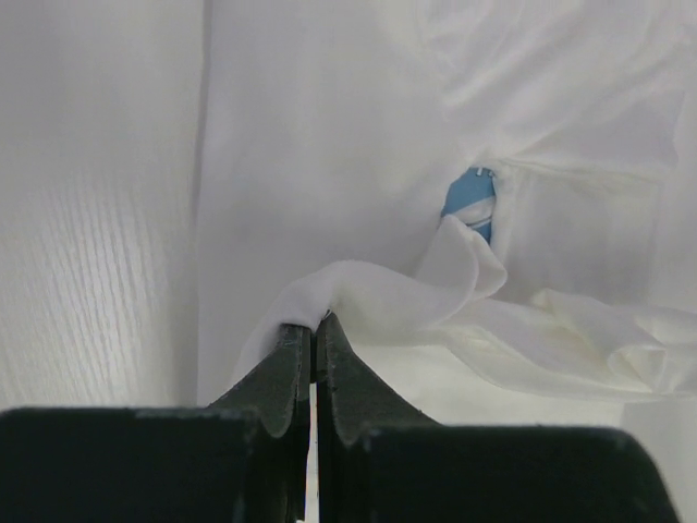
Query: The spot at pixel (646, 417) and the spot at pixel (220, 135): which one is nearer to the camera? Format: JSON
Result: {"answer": "spot at pixel (220, 135)"}
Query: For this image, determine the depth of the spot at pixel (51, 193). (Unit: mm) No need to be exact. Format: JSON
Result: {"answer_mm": 173}
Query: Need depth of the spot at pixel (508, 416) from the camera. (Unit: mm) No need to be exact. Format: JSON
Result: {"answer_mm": 244}
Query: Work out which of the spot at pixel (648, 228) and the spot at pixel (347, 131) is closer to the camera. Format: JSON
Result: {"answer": "spot at pixel (347, 131)"}
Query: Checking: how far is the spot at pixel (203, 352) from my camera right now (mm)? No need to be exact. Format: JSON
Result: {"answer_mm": 204}
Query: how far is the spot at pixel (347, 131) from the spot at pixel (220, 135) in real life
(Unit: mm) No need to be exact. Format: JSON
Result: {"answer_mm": 53}
